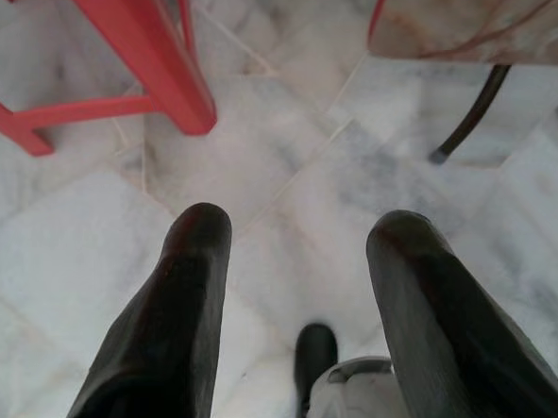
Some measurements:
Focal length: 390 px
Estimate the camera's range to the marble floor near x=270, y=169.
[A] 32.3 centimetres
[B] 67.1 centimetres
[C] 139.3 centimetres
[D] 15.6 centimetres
B
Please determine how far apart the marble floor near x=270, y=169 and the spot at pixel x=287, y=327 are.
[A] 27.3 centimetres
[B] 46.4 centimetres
A
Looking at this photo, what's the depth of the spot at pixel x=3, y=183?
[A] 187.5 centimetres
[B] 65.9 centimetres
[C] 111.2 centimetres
B
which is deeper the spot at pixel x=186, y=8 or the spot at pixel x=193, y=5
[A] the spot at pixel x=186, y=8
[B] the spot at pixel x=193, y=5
B
